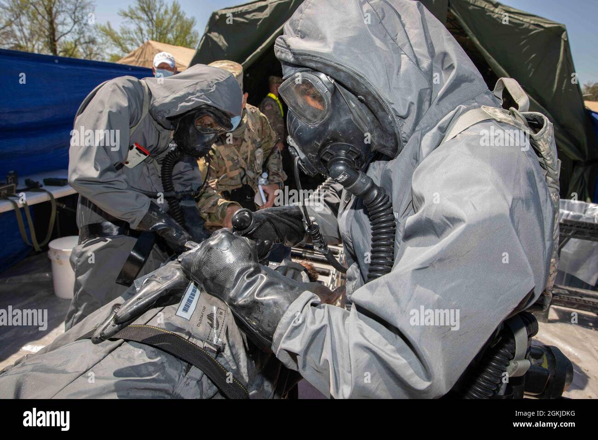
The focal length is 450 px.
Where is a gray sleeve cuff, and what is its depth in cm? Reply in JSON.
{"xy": [290, 321], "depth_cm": 80.1}
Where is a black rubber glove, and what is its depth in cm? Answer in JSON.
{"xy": [247, 284], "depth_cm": 86.0}
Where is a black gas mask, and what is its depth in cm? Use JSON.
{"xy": [340, 154], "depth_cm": 97.8}
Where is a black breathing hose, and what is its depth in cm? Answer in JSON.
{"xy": [374, 209], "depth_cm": 95.2}
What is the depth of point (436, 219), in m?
0.737
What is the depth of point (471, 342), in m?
0.715
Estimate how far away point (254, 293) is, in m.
0.842
